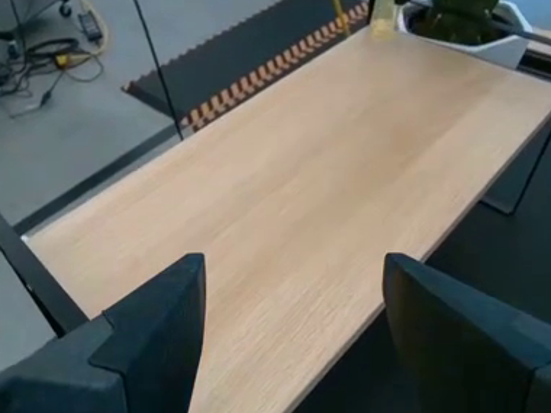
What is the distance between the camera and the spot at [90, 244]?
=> 29.4 centimetres
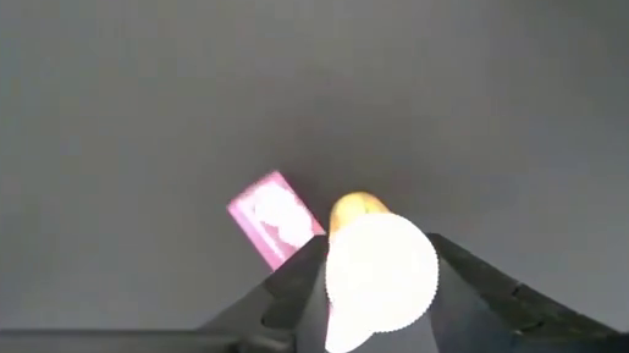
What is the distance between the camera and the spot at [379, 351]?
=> 16.0 centimetres
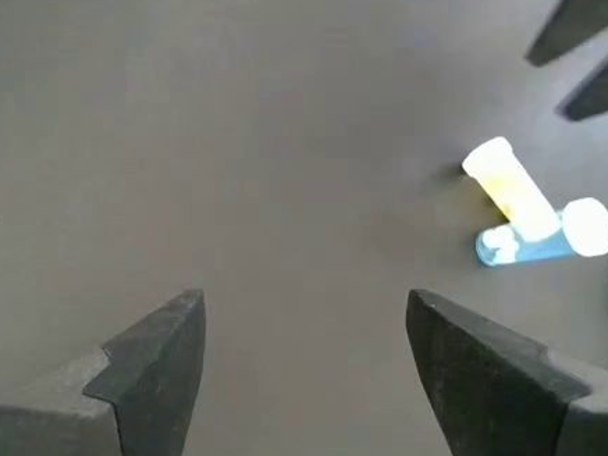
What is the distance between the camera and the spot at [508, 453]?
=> 7.0 centimetres
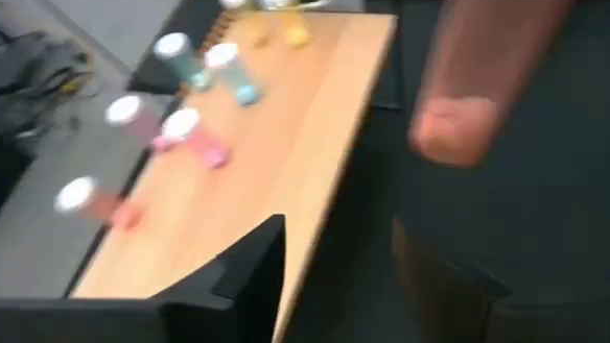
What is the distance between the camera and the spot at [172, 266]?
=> 28.3 centimetres
